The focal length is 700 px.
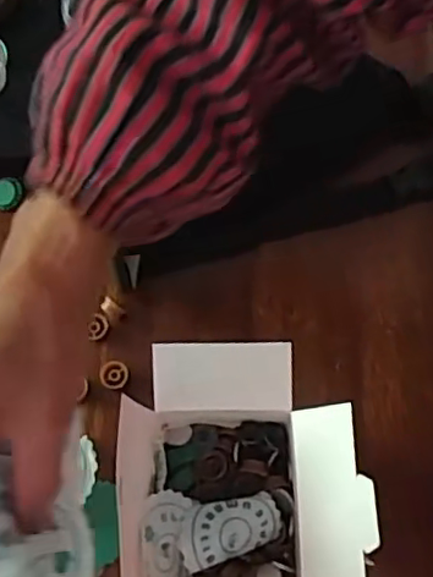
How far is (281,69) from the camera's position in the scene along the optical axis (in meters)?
0.301

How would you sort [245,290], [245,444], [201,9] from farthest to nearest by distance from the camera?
[245,290], [245,444], [201,9]

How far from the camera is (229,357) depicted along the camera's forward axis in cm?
45.6

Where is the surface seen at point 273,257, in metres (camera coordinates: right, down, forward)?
(0.047, -0.027, 0.583)

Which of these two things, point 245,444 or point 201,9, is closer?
point 201,9

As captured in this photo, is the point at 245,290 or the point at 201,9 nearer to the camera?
the point at 201,9

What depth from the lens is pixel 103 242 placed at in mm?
290

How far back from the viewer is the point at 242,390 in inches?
18.16

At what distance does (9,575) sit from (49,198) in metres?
0.147

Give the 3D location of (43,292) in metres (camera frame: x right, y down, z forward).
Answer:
(-0.069, 0.001, 0.276)

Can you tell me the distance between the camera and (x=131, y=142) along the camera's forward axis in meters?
0.269

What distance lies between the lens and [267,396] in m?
0.463

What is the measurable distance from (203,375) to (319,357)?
0.438 ft

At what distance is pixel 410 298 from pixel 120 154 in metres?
0.368

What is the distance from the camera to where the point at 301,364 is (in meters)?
0.555

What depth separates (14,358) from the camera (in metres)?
0.267

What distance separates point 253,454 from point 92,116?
30.9cm

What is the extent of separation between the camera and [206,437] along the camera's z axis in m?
0.509

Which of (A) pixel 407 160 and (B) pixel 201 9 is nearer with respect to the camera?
(B) pixel 201 9

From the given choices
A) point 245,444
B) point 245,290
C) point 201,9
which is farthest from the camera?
point 245,290

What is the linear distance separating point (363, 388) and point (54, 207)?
0.339 metres

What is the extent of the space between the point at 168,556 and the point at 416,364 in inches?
9.50

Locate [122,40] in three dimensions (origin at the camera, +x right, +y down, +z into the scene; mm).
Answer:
(-37, -98, 267)
